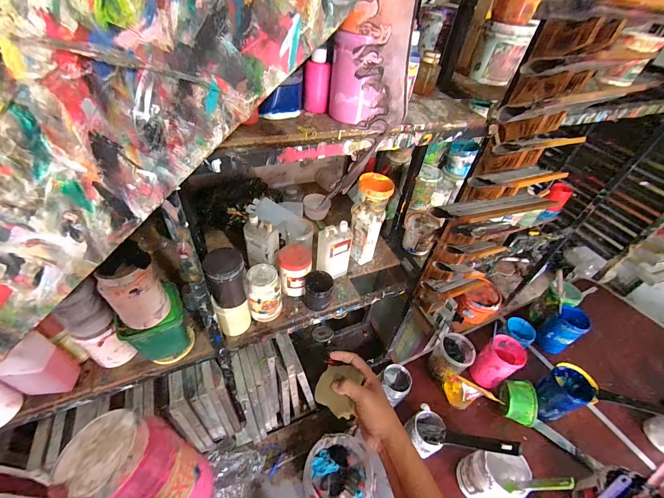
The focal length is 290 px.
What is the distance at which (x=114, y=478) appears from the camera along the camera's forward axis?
0.27 meters

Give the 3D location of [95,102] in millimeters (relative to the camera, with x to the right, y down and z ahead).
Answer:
(-161, -100, 201)

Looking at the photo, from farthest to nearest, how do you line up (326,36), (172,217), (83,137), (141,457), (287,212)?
1. (287,212)
2. (172,217)
3. (141,457)
4. (326,36)
5. (83,137)

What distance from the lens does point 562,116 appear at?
0.58 m

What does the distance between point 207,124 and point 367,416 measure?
39.6cm

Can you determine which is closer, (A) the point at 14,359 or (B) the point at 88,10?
(B) the point at 88,10

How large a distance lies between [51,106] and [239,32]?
13.3cm

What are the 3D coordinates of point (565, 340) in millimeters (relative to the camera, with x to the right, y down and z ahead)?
(740, 291, 932)

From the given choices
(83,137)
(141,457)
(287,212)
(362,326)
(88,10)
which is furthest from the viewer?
(362,326)

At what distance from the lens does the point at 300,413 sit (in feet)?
4.07

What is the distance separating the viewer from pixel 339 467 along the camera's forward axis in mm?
1161

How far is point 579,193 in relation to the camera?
135.9 cm

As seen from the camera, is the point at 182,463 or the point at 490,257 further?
the point at 490,257

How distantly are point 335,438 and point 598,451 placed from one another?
812 mm

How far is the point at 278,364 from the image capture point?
3.116 feet

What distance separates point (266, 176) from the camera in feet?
4.31

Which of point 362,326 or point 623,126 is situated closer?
point 623,126

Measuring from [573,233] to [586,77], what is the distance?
113.0 cm

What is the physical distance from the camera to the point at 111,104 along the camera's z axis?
0.674 ft

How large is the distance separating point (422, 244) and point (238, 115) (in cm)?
96.6

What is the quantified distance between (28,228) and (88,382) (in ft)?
2.23

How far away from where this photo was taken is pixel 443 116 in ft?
2.00

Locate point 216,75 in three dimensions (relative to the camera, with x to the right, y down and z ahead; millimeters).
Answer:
(-86, -129, 220)
